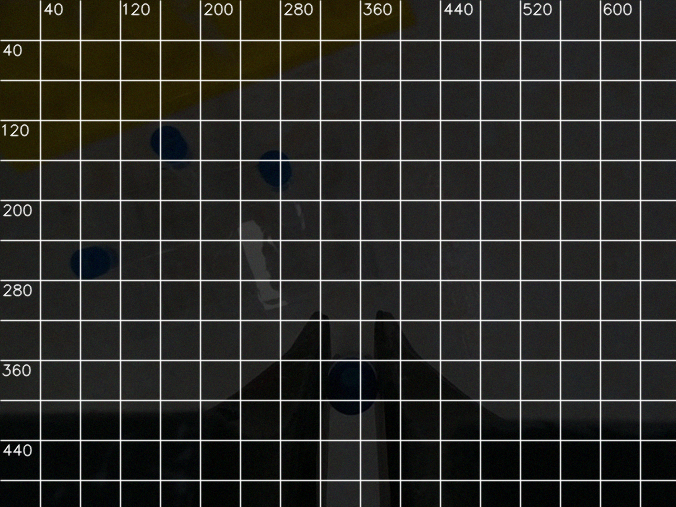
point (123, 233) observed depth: 27.9 centimeters
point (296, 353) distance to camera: 10.8 centimeters
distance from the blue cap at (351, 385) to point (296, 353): 1.5 centimeters
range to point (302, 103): 26.9 centimeters
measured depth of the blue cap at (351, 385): 10.8 centimeters
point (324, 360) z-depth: 10.8 centimeters
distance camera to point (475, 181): 27.5 centimeters
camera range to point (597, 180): 27.5 centimeters
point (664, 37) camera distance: 26.5 centimeters
